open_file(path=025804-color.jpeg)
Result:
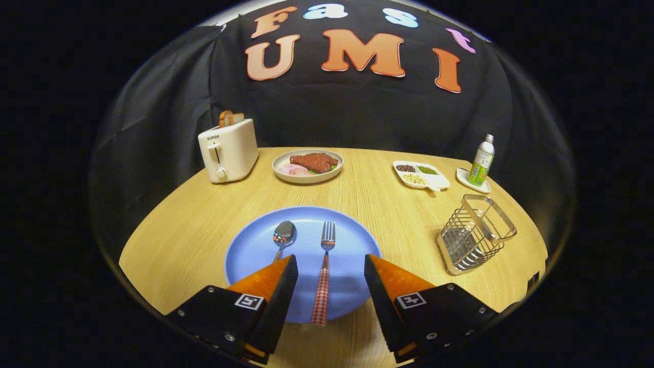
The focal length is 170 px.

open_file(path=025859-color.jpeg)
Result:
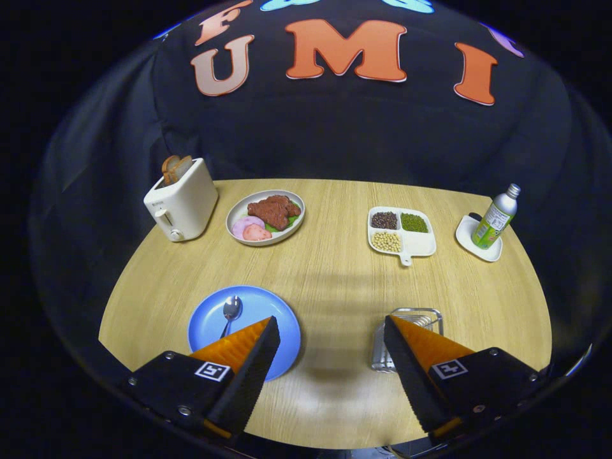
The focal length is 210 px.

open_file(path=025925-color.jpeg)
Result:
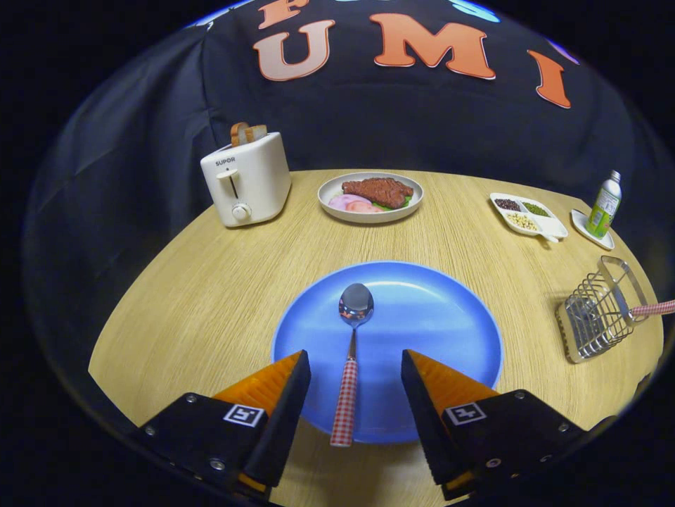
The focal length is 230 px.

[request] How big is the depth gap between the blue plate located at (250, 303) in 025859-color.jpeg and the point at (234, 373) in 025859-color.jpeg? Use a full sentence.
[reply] Depth-wise, the blue plate located at (250, 303) in 025859-color.jpeg exceeds the point at (234, 373) in 025859-color.jpeg by 273 mm.
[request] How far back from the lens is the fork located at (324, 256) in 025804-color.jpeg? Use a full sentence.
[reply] The depth of the fork located at (324, 256) in 025804-color.jpeg is 213 mm.
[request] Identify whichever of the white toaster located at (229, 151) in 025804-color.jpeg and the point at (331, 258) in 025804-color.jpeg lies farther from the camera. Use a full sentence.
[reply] Of the white toaster located at (229, 151) in 025804-color.jpeg and the point at (331, 258) in 025804-color.jpeg, the more distant from the viewpoint is the white toaster located at (229, 151) in 025804-color.jpeg.
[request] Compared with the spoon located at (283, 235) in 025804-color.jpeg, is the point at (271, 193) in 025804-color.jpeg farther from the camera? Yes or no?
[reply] yes
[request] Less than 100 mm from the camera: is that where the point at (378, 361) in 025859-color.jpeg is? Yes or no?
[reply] no
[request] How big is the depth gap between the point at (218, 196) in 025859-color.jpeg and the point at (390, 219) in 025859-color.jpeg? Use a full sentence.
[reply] The front-to-back separation from the point at (390, 219) in 025859-color.jpeg back to the point at (218, 196) in 025859-color.jpeg is 186 mm.
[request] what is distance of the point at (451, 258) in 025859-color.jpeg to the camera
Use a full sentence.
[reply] Looking through the camera, the point at (451, 258) in 025859-color.jpeg is about 363 mm away.
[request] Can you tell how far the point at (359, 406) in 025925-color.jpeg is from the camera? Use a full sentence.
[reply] The picture puts the point at (359, 406) in 025925-color.jpeg at a depth of 142 mm.
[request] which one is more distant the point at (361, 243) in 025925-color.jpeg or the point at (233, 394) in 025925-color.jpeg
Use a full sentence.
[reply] Depth comparison of the point at (361, 243) in 025925-color.jpeg and the point at (233, 394) in 025925-color.jpeg: the farther is the point at (361, 243) in 025925-color.jpeg.
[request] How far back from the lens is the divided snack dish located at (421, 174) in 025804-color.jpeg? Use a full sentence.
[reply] Relative to the camera, the divided snack dish located at (421, 174) in 025804-color.jpeg sits at a depth of 412 mm.
